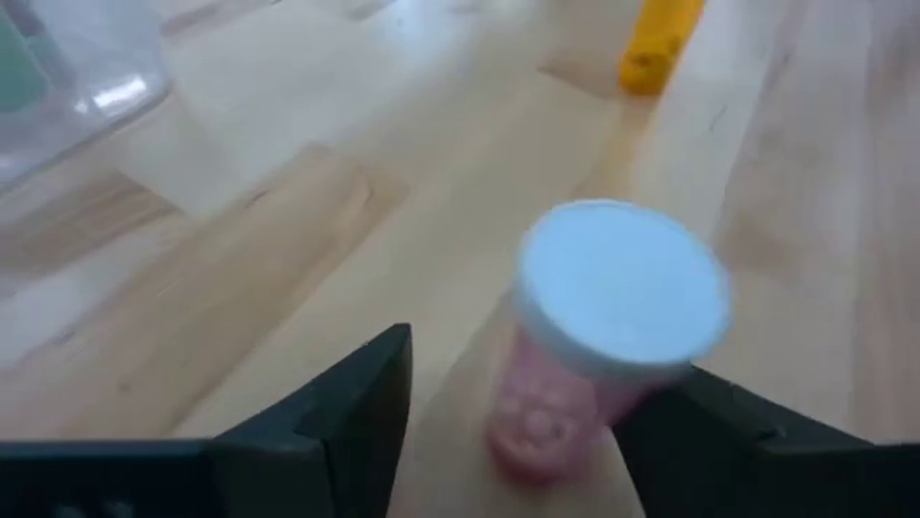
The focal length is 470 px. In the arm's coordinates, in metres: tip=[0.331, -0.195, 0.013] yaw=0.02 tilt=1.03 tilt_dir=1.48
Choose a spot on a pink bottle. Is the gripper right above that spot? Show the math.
Pink bottle: at (597, 346)
Where the gripper would land: (507, 344)
Error right in the image ≈ -0.001 m
Error up in the image ≈ -0.025 m
Image right, in the arm's axes = (cos(yaw), sin(yaw)) = (cos(0.02), sin(0.02)) = (1.000, 0.020)
Image up, in the arm's axes = (-sin(yaw), cos(yaw)) = (-0.020, 1.000)
Move = error right · image right + error up · image up = -0.001 · (1.000, 0.020) + (-0.025) · (-0.020, 1.000) = (-0.001, -0.025) m
Goal = tip + move = (0.331, -0.195) + (-0.001, -0.025) = (0.330, -0.220) m
Distance to move = √((-0.001)² + (-0.025)²) = 0.025 m
Lined up (within 0.02 m)? 0.025 ≥ 0.02, so no
